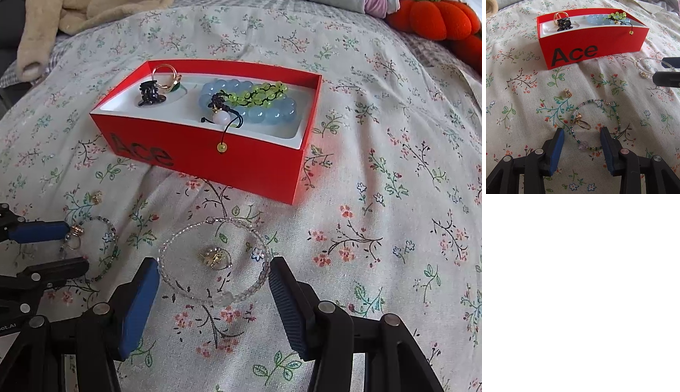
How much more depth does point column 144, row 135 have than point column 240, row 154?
Roughly 0.9 inches farther from the camera.
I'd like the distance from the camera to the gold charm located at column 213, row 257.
Maybe 5.9 inches.
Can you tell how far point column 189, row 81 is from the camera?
7.8 inches or so.
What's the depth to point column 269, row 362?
Around 4.3 inches.
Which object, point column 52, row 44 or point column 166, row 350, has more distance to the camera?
Point column 52, row 44, it's more distant.
